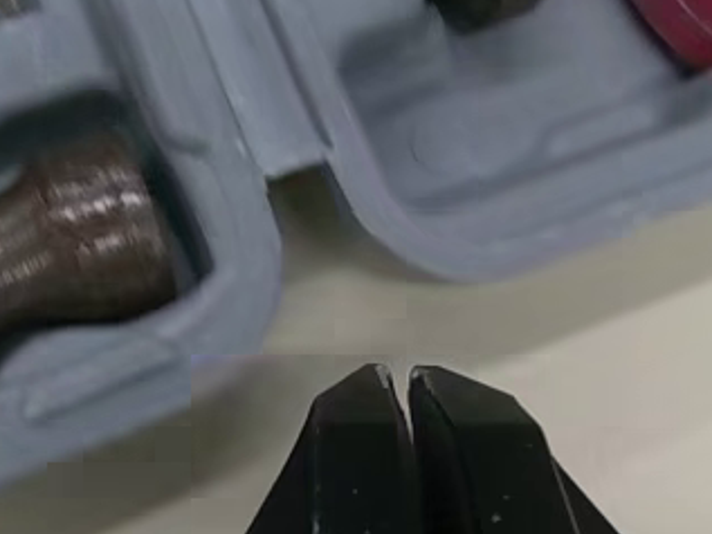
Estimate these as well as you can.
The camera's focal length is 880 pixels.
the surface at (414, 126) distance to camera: 11.1 cm
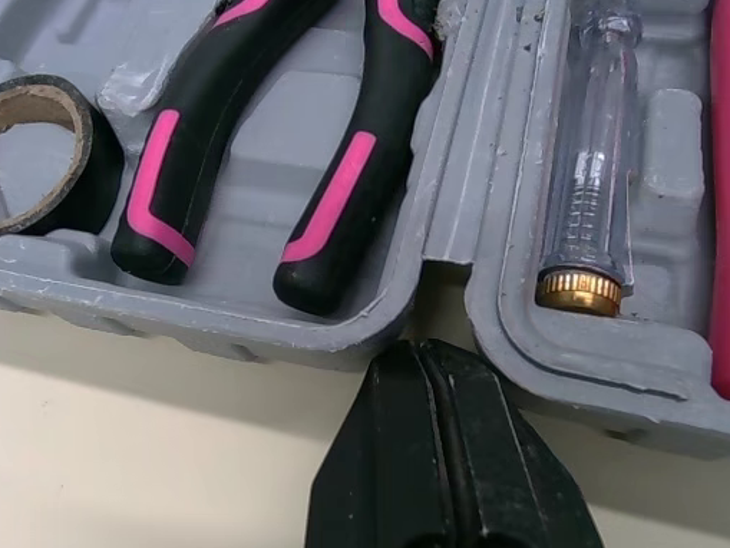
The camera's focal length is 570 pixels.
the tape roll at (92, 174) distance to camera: 11.5 cm
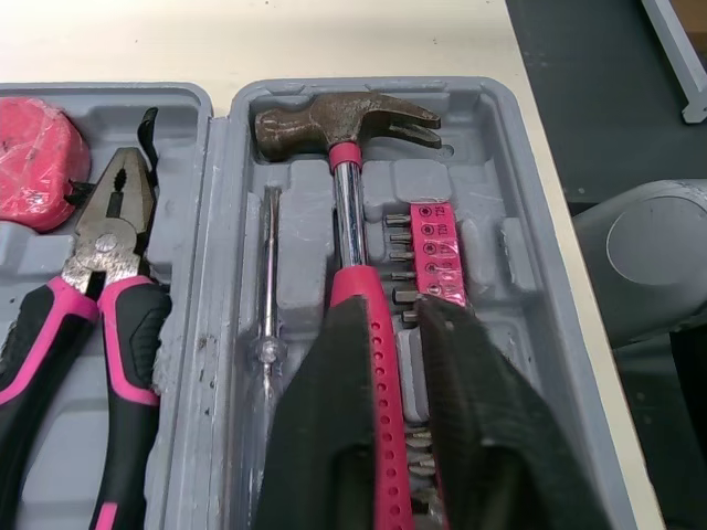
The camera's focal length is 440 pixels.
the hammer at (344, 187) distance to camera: 16.5 cm
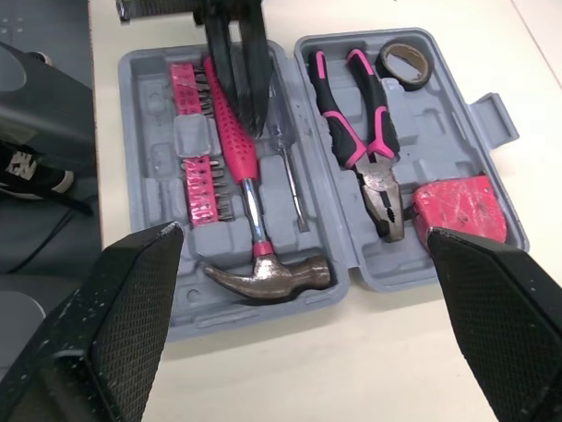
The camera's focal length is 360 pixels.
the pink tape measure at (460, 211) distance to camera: 24.1 cm
